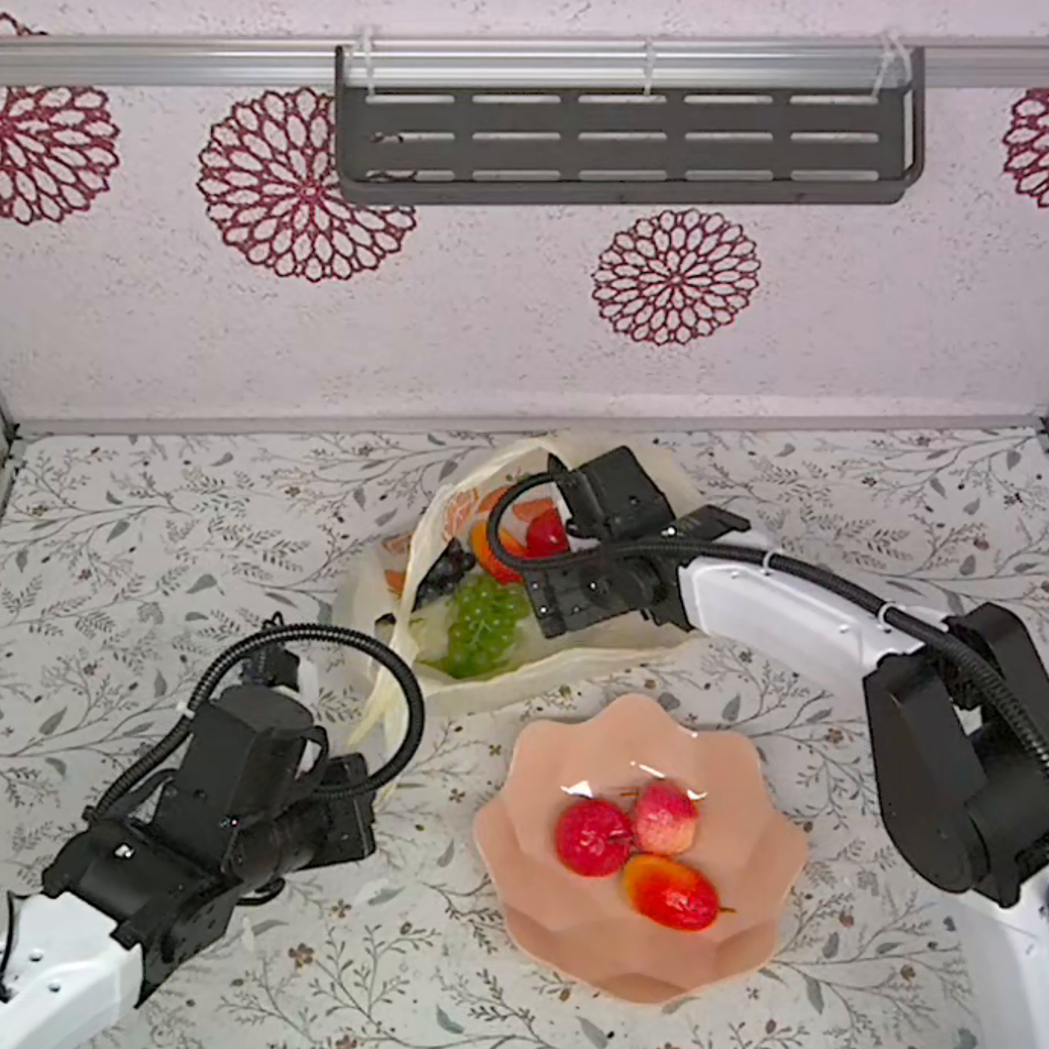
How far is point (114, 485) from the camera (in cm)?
118.5
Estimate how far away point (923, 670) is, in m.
0.57
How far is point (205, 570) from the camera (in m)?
1.12
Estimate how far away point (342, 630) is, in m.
0.63
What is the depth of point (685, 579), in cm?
73.0
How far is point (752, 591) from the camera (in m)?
0.69
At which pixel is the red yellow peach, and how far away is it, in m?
(668, 819), 0.885 m
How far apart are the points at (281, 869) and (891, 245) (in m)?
0.83
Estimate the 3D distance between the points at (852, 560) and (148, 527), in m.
0.71
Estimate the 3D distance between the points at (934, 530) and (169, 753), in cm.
83.2
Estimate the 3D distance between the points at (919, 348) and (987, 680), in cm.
69.6
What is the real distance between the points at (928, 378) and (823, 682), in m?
0.72
